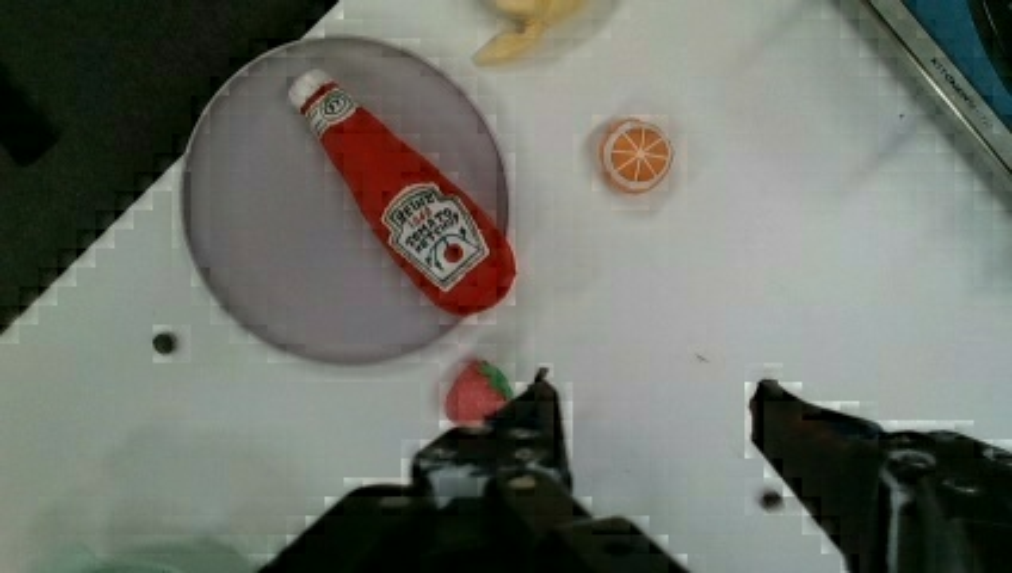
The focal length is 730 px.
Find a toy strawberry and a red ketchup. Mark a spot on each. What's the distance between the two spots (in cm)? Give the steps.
Toy strawberry: pixel (476, 392), depth ≈ 54.1 cm
Red ketchup: pixel (406, 220), depth ≈ 49.5 cm
Difference across the image ≈ 13.1 cm
Depth difference = 54.1 - 49.5 = 4.6 cm
Distance = √(difference across the image² + depth difference²) = √(13.1² + 4.6²) = 13.9 cm
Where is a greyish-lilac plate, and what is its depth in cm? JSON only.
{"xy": [256, 261], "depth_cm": 53.2}
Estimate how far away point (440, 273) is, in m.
0.496
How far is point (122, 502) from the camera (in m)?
0.550
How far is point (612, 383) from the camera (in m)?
0.563
